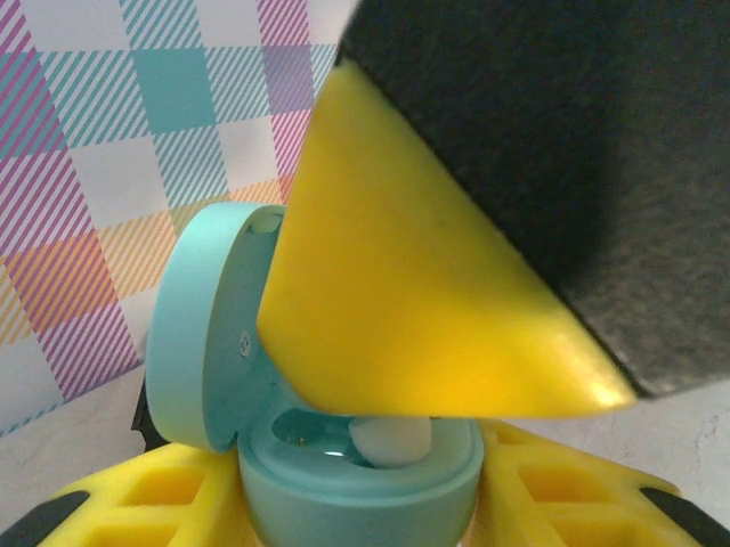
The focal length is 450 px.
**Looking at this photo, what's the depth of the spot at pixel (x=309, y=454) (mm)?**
60 millimeters

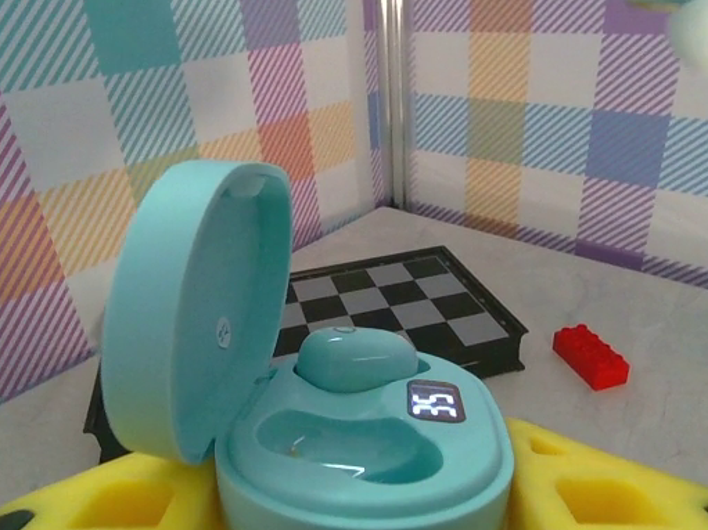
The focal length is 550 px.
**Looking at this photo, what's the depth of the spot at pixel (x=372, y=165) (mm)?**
861 millimeters

